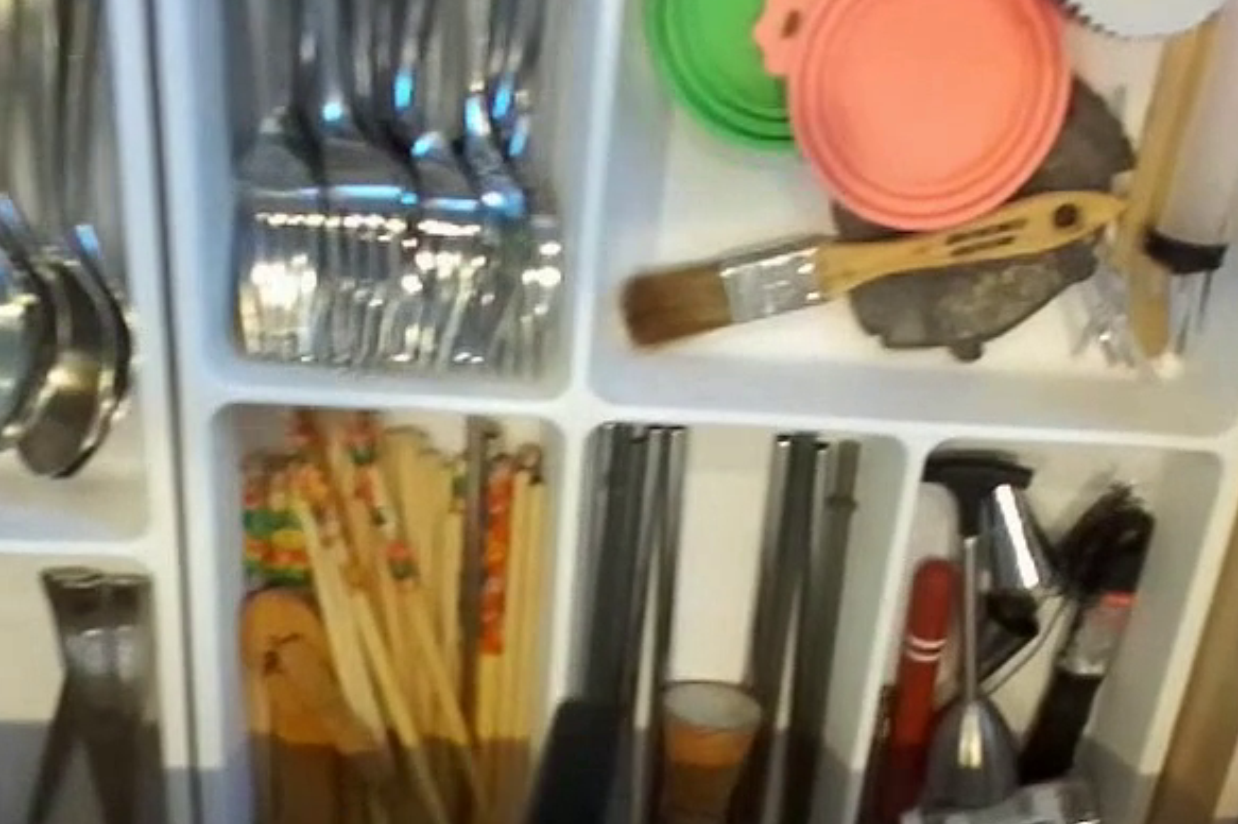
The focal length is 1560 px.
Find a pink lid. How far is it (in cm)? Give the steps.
Pixel: (918, 54)
Edge pixels: (794, 135), (1058, 29)
Size in the image = √((1058 - 794)² + (135 - 29)²) = 284 px
Real size ≈ 9.1 cm
Distance = focal length · real size / size in the image = 1560 · 9.1 / 284 = 50.0 cm
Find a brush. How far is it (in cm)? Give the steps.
Pixel: (767, 281)
Edge pixels: (624, 316), (1121, 203)
Size in the image = √((1121 - 624)² + (316 - 203)²) = 510 px
Real size ≈ 17.4 cm
Distance = focal length · real size / size in the image = 1560 · 17.4 / 510 = 53.2 cm
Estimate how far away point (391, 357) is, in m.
0.51
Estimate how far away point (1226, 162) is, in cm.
53.2
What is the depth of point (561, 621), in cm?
57.4
